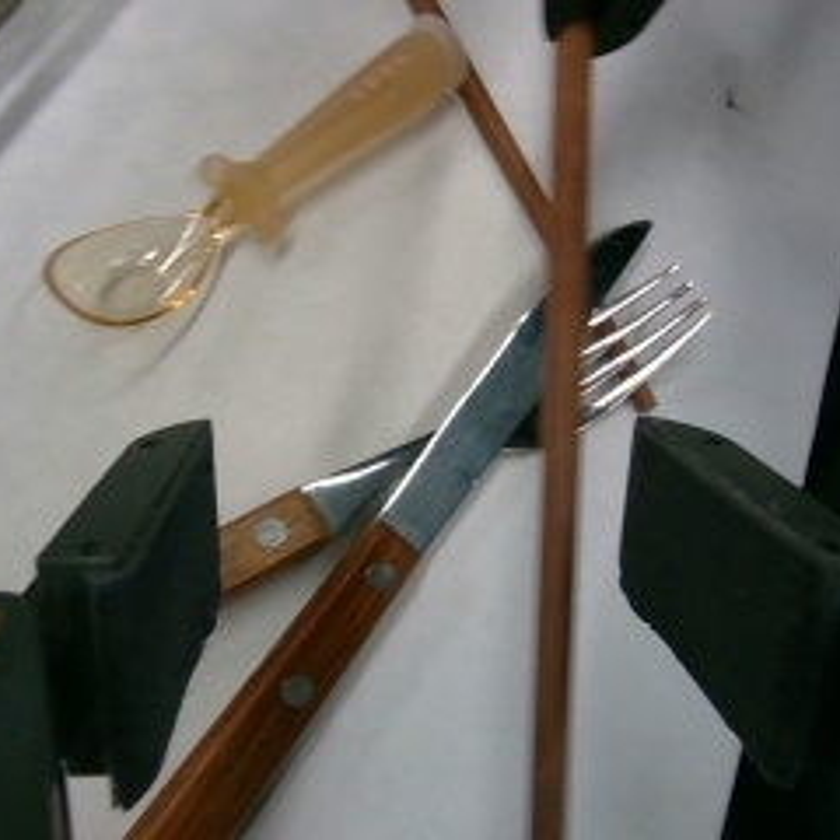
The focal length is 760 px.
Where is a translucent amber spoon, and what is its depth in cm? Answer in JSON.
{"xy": [131, 271], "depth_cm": 18.6}
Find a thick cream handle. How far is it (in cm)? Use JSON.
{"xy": [414, 71], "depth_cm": 20.2}
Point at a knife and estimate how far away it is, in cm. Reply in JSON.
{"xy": [208, 799], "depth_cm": 13.6}
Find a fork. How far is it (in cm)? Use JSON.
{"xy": [292, 526], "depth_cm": 15.5}
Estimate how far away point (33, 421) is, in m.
0.17
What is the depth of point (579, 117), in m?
0.16
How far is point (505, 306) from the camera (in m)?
0.19
